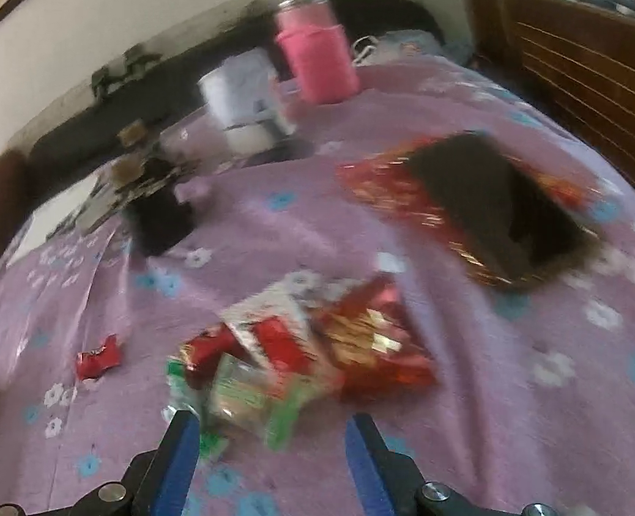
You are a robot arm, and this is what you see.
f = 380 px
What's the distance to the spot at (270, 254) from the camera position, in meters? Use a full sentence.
From where the picture was taken, the spot at (270, 254) is about 0.272 m away.
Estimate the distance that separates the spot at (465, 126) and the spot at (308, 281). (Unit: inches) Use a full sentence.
The vector from the spot at (465, 126) to the spot at (308, 281) has a length of 8.4 in.
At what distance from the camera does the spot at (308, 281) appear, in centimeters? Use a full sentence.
Along the camera's viewing axis, the spot at (308, 281) is 24.3 cm out.
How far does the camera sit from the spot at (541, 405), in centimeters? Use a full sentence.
The spot at (541, 405) sits 14.2 cm from the camera.
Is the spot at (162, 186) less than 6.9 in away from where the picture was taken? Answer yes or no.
no
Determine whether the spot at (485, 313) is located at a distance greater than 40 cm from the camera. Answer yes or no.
no
